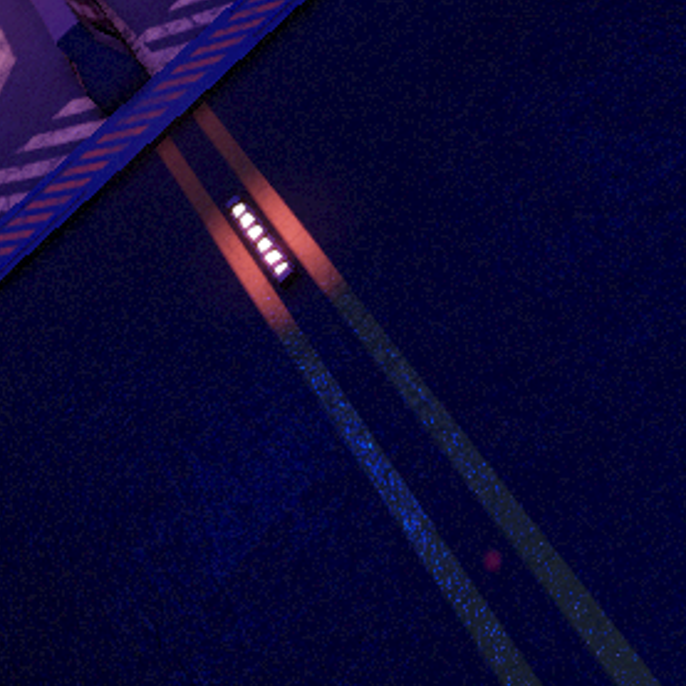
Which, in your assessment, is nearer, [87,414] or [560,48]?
[560,48]

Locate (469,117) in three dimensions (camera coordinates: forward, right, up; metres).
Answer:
(6.13, 0.98, 1.65)

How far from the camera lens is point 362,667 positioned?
4.37 meters

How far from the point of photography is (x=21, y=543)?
250 inches

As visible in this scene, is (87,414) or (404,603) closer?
(404,603)

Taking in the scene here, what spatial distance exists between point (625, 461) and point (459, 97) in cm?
333

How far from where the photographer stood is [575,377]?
4601 millimetres

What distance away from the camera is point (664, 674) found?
11.7 feet

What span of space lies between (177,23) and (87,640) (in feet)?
21.5

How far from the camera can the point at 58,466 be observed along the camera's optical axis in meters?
6.57

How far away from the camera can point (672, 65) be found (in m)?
5.39

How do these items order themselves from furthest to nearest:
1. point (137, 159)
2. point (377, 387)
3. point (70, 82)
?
point (70, 82)
point (137, 159)
point (377, 387)

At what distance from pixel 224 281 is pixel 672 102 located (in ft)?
11.8

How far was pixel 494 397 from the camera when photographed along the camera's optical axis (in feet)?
15.8

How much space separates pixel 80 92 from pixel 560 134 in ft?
19.8

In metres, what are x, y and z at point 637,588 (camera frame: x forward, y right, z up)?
(3.83, 1.52, -1.26)

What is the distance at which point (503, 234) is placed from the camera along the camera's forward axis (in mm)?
5411

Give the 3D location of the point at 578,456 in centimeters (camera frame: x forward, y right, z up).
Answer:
(435, 134, -66)

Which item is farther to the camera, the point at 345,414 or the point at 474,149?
the point at 474,149

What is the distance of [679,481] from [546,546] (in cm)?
79

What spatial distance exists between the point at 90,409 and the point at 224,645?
2.60 metres

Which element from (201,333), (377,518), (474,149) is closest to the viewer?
(377,518)

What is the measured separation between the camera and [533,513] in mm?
4311
